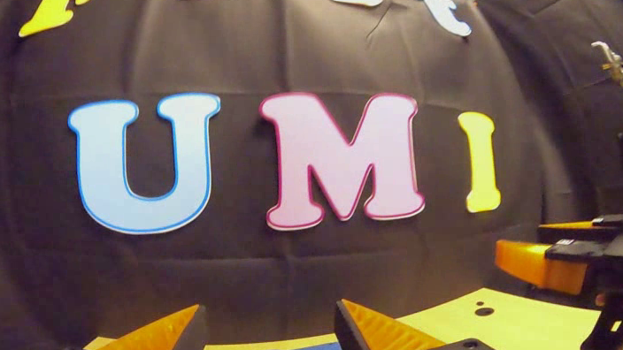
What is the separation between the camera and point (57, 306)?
356mm

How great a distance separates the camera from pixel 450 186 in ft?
1.897

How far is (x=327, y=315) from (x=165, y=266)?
33.7 cm

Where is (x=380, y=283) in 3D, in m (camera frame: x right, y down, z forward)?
(0.150, 0.251, 0.539)

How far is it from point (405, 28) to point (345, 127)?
0.351 m

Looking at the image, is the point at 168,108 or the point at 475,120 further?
the point at 475,120

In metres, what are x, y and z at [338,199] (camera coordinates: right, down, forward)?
(0.050, 0.049, 0.510)

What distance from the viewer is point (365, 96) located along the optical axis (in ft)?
1.756

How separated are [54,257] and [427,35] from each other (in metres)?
1.030

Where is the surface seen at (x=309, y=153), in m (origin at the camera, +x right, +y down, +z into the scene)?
(-0.003, -0.044, 0.500)

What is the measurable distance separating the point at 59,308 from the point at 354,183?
2.293ft

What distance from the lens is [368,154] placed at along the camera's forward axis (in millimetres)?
530

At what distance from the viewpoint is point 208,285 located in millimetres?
450

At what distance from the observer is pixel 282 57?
49.6cm

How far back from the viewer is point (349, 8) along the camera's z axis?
54.7cm

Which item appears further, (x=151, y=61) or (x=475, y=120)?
(x=475, y=120)

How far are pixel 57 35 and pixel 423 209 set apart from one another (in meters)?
0.958

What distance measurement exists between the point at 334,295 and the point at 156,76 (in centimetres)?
59.3

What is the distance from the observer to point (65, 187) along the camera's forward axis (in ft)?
1.275

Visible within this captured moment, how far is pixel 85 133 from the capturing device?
40.2 centimetres
